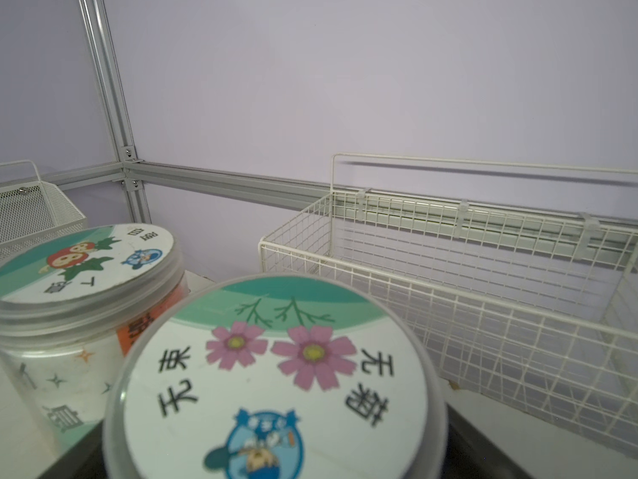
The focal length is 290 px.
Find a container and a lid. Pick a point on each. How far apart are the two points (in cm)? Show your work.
Container: pixel (278, 398), depth ≈ 6.8 cm
Lid: pixel (100, 273), depth ≈ 12.1 cm
Difference in the image plane ≈ 7.9 cm
Depth difference = 12.1 - 6.8 = 5.3 cm
Distance = √(difference in the image plane² + depth difference²) = √(7.9² + 5.3²) = 9.5 cm
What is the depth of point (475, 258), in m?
0.30
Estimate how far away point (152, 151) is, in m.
0.58
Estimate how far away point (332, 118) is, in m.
0.34
